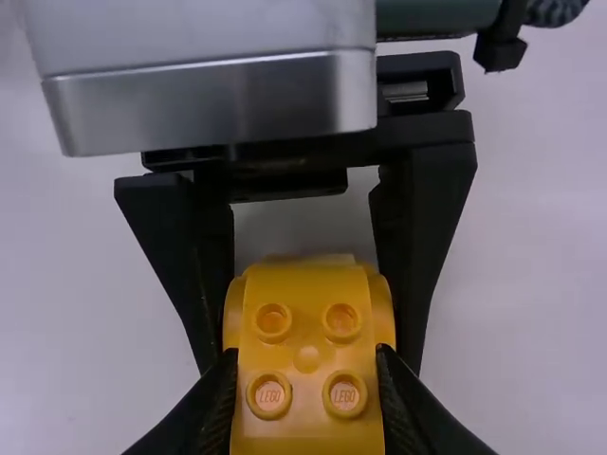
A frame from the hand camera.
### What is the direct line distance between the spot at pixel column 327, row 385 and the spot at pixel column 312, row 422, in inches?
0.3 inches

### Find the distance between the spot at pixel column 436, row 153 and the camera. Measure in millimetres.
94 millimetres

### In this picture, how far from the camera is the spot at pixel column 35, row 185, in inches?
7.8 inches

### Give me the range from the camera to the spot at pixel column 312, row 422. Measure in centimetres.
7.8 centimetres

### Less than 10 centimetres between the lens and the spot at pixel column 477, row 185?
no

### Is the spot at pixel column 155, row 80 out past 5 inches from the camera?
no

